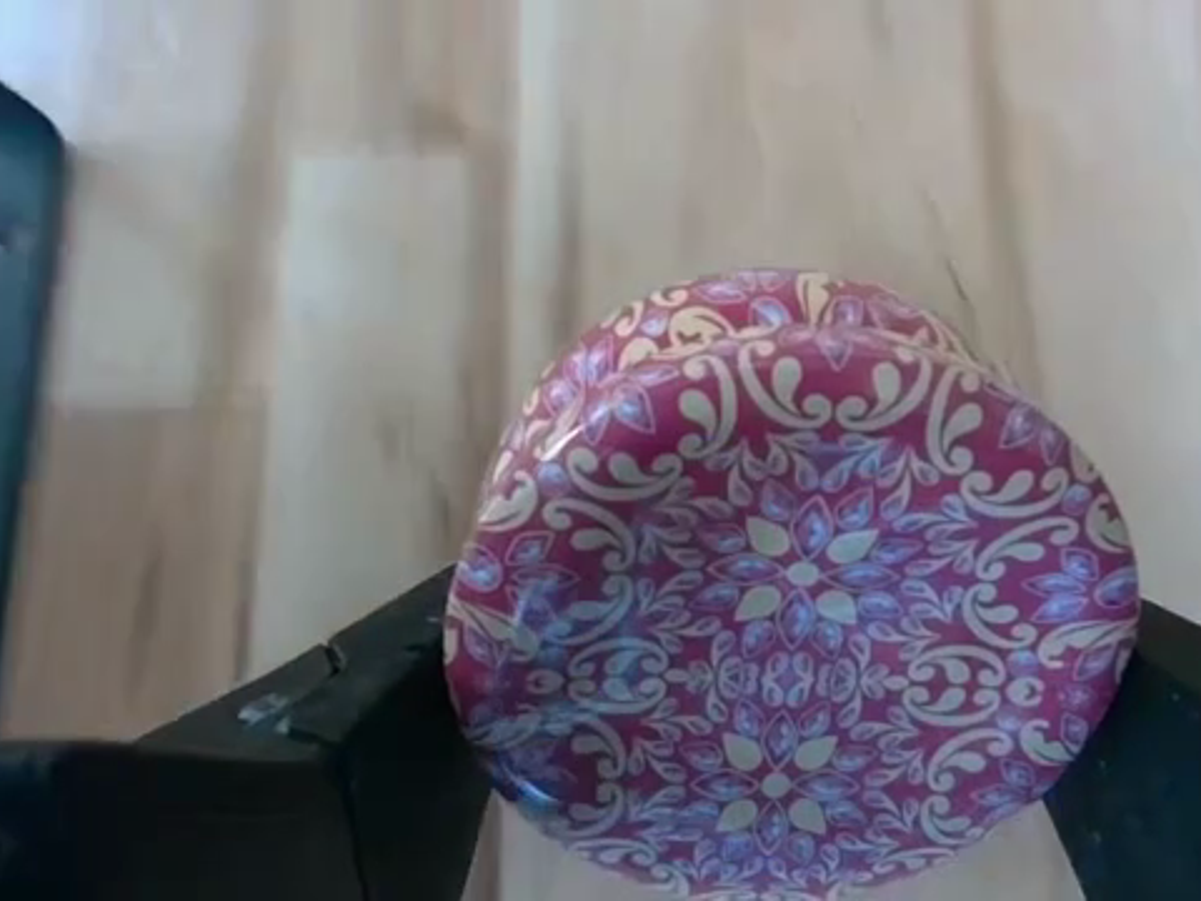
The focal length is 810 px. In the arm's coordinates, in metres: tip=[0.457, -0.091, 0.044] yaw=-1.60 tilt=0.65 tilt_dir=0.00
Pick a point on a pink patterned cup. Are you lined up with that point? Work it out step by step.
Pink patterned cup: pixel (791, 589)
Spot straight below the gripper: (758, 602)
Gap right in the image ~ -0.001 m
Gap up in the image ~ -0.004 m
Image right, in the arm's axes = (cos(yaw), sin(yaw)) = (cos(-1.60), sin(-1.60)) = (-0.029, -1.000)
Image up, in the arm's axes = (-sin(yaw), cos(yaw)) = (1.000, -0.029)
Move = gap right * image right + gap up * image up = -0.001 * (-0.029, -1.000) + (-0.004) * (1.000, -0.029) = (-0.004, 0.001) m
New position = tip + move = (0.457, -0.091) + (-0.004, 0.001) = (0.453, -0.090) m
Length of the move = sqrt((-0.004)**2 + 0.001**2) = 0.004 m
Lined up (within 0.02 m)? 0.004 < 0.02, so yes
